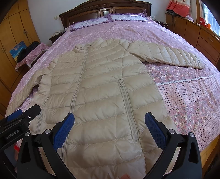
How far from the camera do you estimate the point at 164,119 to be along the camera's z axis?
5.36 inches

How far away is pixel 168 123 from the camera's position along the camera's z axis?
12.7cm

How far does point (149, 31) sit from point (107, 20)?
873mm

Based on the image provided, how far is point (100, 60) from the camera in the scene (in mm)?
284

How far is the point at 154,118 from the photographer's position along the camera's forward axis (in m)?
0.09

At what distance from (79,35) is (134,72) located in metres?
0.85

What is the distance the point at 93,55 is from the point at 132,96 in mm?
233

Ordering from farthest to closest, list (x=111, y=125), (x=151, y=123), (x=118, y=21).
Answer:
(x=118, y=21), (x=111, y=125), (x=151, y=123)

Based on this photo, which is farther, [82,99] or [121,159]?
[82,99]

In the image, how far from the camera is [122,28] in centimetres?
64.2

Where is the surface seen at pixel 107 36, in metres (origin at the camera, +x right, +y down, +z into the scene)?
(-0.012, -0.397, 0.532)

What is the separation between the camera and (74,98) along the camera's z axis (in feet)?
0.65

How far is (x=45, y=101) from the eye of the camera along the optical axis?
21.5 centimetres

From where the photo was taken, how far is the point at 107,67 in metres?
0.25

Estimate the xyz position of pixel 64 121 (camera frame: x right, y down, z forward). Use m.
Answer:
(-0.049, 0.035, 0.081)

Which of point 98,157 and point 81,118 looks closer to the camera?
point 98,157

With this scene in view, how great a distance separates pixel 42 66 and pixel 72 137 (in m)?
0.55
